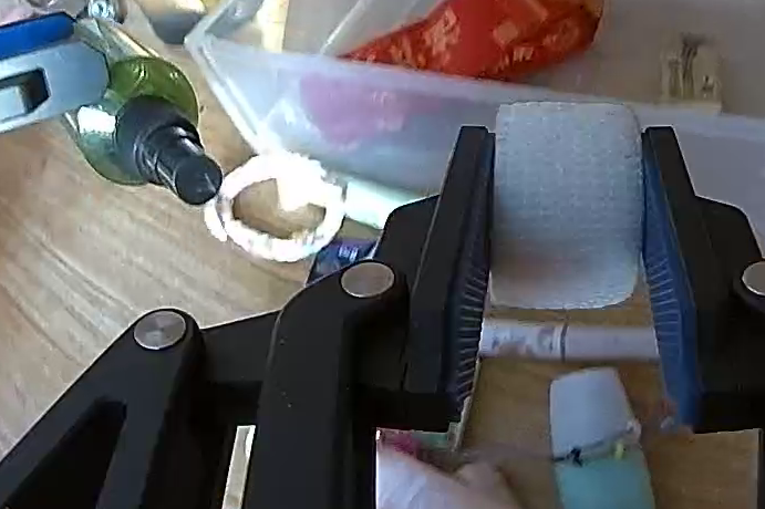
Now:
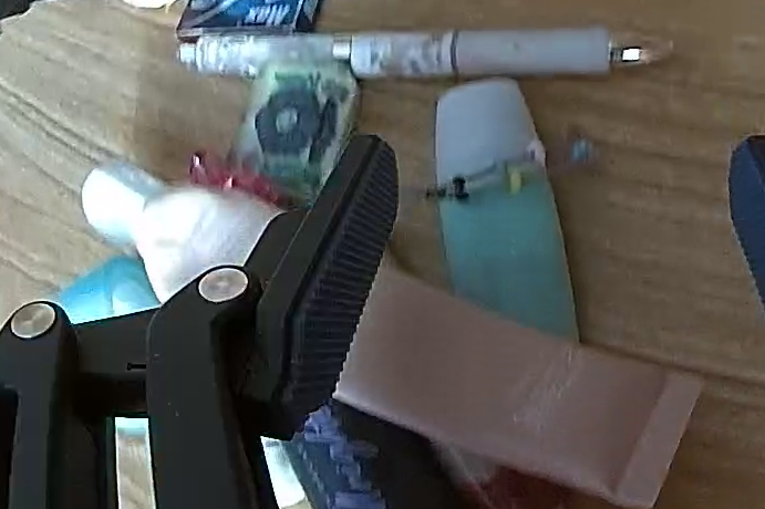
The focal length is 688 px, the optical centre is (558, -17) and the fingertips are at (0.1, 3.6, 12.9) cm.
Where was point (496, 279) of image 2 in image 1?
out of view
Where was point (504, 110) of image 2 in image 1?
[606, 392]
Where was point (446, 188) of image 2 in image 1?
[565, 456]
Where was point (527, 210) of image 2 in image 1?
[627, 472]
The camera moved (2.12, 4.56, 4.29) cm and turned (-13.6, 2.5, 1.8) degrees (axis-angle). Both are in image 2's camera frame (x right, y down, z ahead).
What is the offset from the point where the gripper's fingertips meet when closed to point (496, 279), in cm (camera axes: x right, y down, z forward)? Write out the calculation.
Match in image 1: out of view, so can't triangulate
Estimated depth ≈ 12.8 cm
Right of the camera ≈ -1.2 cm
Down from the camera ≈ 5.9 cm
Offset = (right, down, depth) - fingertips = (-1.2, 5.9, 12.8) - (0.1, 3.6, 12.9) = (-1.3, 2.3, -0.1) cm
Between the fingers? no
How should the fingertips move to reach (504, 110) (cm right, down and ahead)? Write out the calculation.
Match in image 1: (606, 392)
Lens distortion: too large to triangulate
Estimated depth ≈ 15.3 cm
Right of the camera = (x - centre x) · depth / focal length = (504 - 558) · 15.3 / 688 = -1.2 cm
Down from the camera = (y - centre y) · depth / focal length = (110 - (-17)) · 15.3 / 688 = 2.8 cm
Offset = (right, down, depth) - fingertips = (-1.2, 2.8, 15.3) - (0.1, 3.6, 12.9) = (-1.3, -0.8, 2.4) cm
Between the fingers? no
